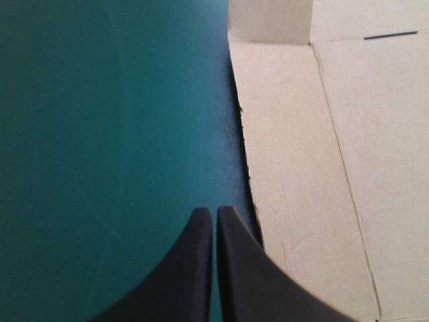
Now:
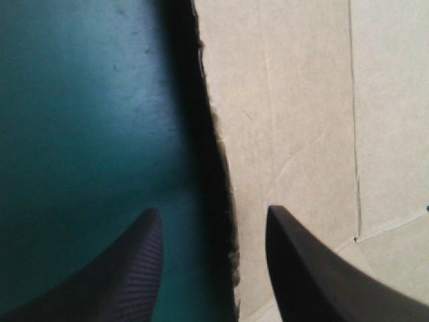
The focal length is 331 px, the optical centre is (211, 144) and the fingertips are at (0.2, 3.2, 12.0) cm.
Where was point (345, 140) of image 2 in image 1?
[351, 239]
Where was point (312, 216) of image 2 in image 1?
[327, 284]
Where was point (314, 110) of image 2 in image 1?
[320, 215]
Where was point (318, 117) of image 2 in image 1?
[324, 220]
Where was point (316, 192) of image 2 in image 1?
[329, 268]
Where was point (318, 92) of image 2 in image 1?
[322, 206]
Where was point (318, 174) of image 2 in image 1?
[329, 256]
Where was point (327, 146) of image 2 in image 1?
[335, 239]
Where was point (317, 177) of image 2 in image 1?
[328, 258]
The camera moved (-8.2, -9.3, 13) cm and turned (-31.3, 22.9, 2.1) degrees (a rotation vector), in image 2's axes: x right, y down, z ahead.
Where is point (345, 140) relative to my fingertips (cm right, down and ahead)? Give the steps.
In image 1: (351, 239)
Lens distortion: small
Without the rotation = (351, 239) rotated by (31.3, -22.9, -2.1) degrees = (208, 48)
Disparity in x = 208 - 345 = -137 px
Pixels from centre = 208 - 211 = -3 px
Depth = (focal length * move right - pixels from centre * move ahead) / disparity = (331 * (-8.2) - (-3) * 13) / (-137) = (-2714.2 - (-39)) / (-137) = -2675.2 / (-137) = 19.5 cm
Right of the camera = (x - centre x) * depth / focal length = (345 - 211) * 19.5 / 331 = 7.9 cm
Down from the camera = (y - centre y) * depth / focal length = (140 - 144) * 19.5 / 331 = -0.2 cm
Offset = (right, down, depth) - fingertips = (7.9, -0.2, 19.5) - (0.2, 3.2, 12.0) = (7.7, -3.4, 7.5) cm
Between the fingers? no
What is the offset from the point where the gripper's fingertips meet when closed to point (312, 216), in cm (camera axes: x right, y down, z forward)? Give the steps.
In image 1: (327, 284)
Lens distortion: small
Without the rotation = (327, 284) rotated by (31.3, -22.9, -2.1) degrees = (186, 89)
Disparity in y = 89 - 216 = -127 px
Pixels from centre = 89 - 144 = -55 px
Depth = (focal length * move down - pixels from centre * move ahead) / disparity = (331 * (-9.3) - (-55) * 13) / (-127) = (-3078.3 - (-715)) / (-127) = -2363.3 / (-127) = 18.6 cm
Right of the camera = (x - centre x) * depth / focal length = (312 - 211) * 18.6 / 331 = 5.7 cm
Down from the camera = (y - centre y) * depth / focal length = (216 - 144) * 18.6 / 331 = 4.0 cm
Offset = (right, down, depth) - fingertips = (5.7, 4.0, 18.6) - (0.2, 3.2, 12.0) = (5.5, 0.8, 6.6) cm
Between the fingers? no
